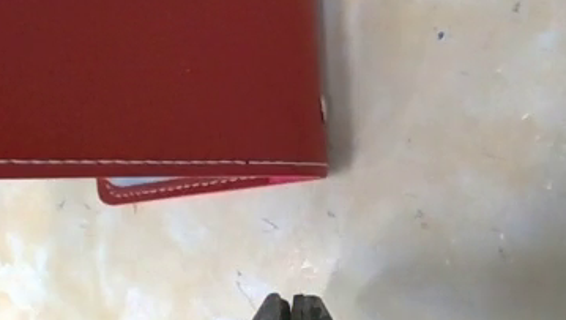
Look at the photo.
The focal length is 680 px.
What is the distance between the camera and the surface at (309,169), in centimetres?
15.4 cm

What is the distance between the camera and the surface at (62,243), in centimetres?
21.5 cm

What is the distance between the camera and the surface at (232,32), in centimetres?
14.4 cm

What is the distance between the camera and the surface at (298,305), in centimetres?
13.5 cm

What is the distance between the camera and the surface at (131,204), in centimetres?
19.8 cm

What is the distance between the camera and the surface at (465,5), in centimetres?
14.5 cm

